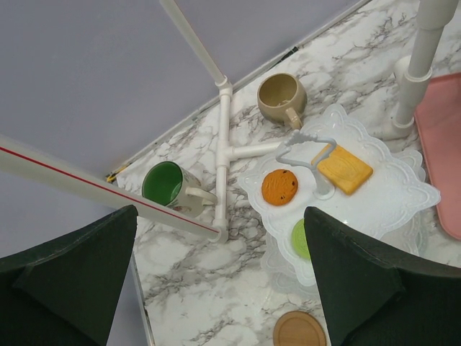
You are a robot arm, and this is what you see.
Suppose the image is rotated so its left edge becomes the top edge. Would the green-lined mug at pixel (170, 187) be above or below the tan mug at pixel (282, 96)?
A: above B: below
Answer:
A
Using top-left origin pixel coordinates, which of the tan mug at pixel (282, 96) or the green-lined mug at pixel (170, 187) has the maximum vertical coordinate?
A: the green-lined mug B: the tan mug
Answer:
A
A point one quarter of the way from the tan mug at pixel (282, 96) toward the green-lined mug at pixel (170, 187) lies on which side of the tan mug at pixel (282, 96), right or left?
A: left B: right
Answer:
A
